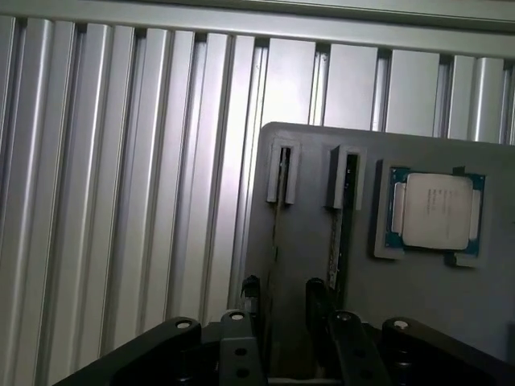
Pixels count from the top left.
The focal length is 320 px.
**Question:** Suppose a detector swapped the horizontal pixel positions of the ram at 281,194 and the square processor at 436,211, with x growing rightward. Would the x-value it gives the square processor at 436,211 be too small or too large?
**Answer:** too small

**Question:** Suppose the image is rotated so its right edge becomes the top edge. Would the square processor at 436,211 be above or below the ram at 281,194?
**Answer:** above

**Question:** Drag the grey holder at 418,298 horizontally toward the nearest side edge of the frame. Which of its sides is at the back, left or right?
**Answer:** left

